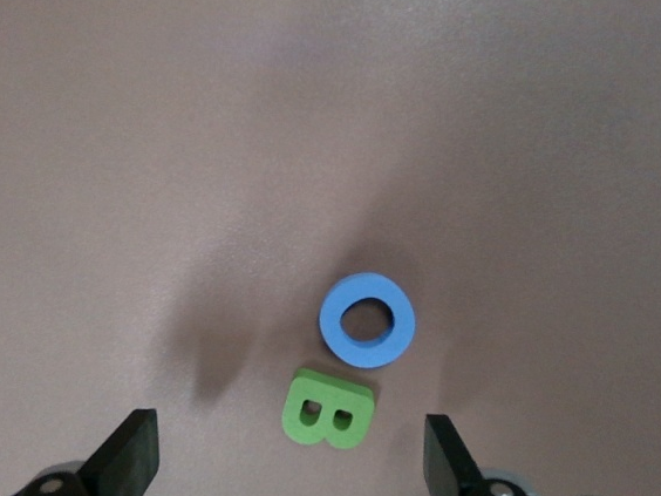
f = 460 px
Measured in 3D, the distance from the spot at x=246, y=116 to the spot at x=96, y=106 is 2.1 in.
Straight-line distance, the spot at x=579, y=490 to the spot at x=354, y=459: 3.3 in.
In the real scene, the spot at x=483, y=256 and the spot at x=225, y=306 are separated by 3.7 in, point to point.
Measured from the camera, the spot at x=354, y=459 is 6.6 in away.
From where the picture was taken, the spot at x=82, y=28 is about 6.2 in away.
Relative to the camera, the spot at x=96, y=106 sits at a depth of 6.3 in.
